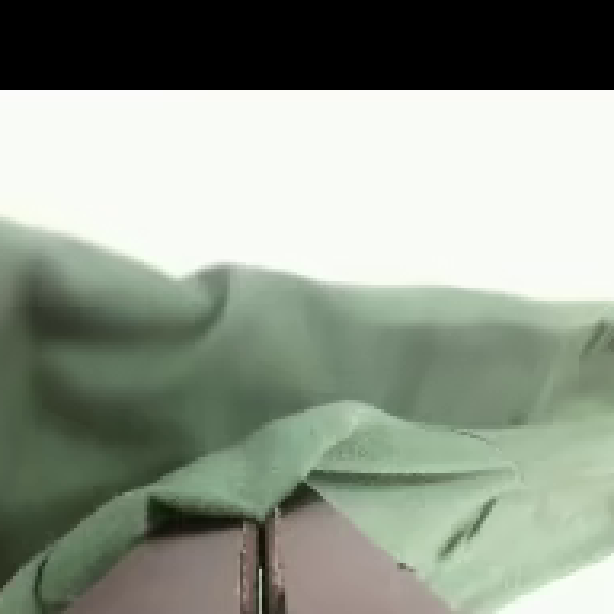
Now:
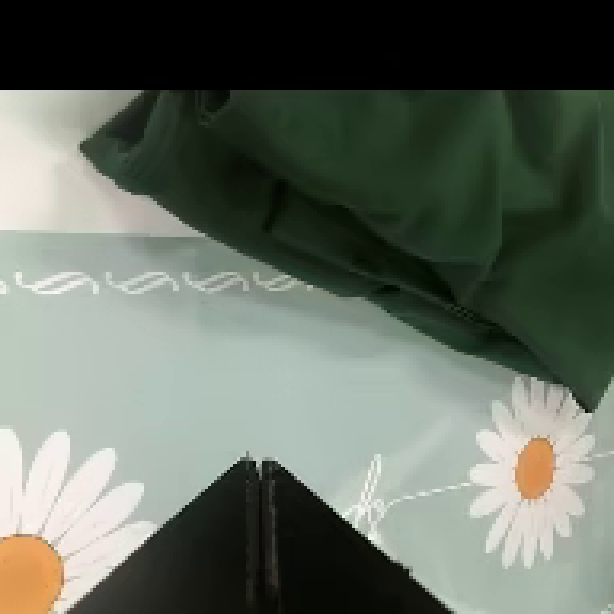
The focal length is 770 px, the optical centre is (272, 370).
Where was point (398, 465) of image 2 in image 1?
out of view
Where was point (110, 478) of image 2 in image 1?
out of view
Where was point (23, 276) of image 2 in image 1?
out of view
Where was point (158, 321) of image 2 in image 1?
out of view
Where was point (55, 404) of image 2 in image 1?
out of view
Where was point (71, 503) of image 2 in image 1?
out of view
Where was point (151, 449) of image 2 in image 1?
out of view
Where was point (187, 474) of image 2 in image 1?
out of view
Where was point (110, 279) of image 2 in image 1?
out of view
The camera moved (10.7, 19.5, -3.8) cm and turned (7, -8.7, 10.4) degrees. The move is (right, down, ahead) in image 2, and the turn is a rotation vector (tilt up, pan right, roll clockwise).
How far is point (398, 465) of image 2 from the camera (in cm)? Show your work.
Match in image 1: out of view, so can't triangulate
Estimated depth ≈ 39.5 cm
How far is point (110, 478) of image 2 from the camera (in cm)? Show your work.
Match in image 1: out of view, so can't triangulate
Estimated depth ≈ 30.6 cm
